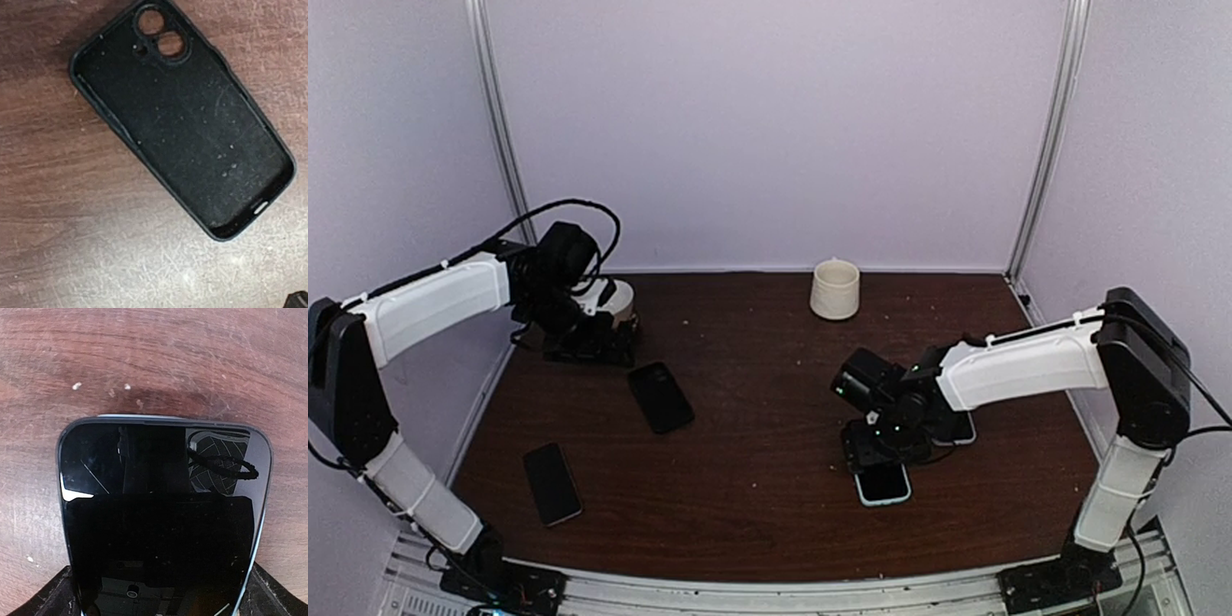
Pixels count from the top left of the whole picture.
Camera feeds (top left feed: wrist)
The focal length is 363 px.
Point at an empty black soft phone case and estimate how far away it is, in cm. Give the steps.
Location: (181, 129)
Opposite edges: (139, 159), (234, 74)
Apparent span = √((234 − 139)² + (159 − 74)²) = 127 px
Actual span ≈ 7.9 cm
Distance from the camera = focal length × actual span / apparent span = 363 × 7.9 / 127 = 22.6 cm
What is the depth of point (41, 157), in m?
0.211
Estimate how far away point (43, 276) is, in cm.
21.7
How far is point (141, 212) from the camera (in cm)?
22.1
